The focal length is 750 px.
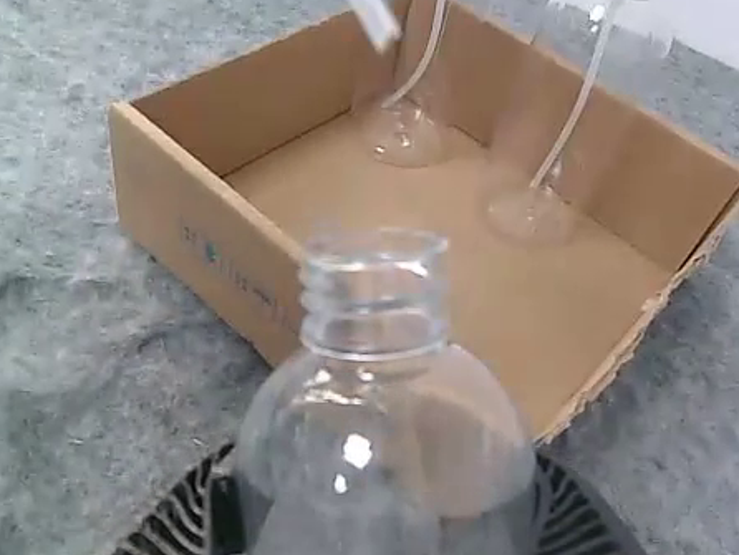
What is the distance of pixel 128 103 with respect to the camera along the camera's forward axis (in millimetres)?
227

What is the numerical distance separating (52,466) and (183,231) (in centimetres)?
7.6

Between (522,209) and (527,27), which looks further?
(527,27)

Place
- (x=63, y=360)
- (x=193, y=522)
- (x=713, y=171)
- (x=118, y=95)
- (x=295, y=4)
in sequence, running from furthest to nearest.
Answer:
(x=295, y=4) > (x=118, y=95) > (x=713, y=171) > (x=63, y=360) > (x=193, y=522)

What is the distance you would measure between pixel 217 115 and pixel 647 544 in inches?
7.76

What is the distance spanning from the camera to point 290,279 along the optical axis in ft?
0.646

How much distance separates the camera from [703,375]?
0.268 metres

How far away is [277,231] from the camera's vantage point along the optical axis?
19.6 cm

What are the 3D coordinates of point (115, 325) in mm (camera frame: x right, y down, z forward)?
(-80, 15, 238)

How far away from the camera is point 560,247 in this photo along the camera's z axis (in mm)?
295

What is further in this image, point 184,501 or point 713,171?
point 713,171

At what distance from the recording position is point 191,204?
21.5 centimetres

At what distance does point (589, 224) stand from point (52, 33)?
0.243m

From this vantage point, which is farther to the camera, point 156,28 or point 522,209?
point 156,28

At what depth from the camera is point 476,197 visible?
0.307m

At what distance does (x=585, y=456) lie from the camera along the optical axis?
0.236 metres

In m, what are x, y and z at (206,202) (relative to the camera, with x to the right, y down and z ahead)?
(-0.045, -0.021, 0.208)

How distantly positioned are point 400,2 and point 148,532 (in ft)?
0.834

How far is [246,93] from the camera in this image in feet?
0.880

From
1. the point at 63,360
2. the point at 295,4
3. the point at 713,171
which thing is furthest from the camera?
the point at 295,4

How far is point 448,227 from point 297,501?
0.202 metres

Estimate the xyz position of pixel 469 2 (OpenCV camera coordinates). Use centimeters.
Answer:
(3.7, -10.1, 27.9)

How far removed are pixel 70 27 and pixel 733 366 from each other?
0.308m
